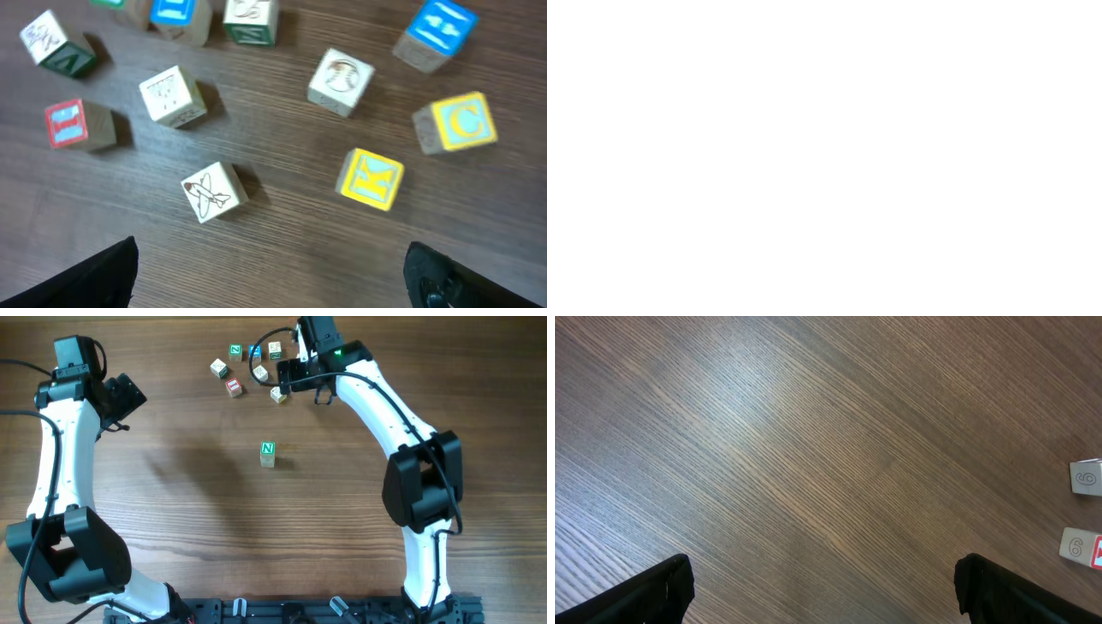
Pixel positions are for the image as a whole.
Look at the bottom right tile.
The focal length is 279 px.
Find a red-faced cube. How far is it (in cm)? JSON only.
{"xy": [1080, 547], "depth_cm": 25.5}
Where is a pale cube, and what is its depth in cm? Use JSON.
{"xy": [1087, 476], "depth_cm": 25.4}
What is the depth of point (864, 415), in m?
0.254
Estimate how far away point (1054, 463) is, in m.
0.274
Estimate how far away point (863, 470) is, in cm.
25.5
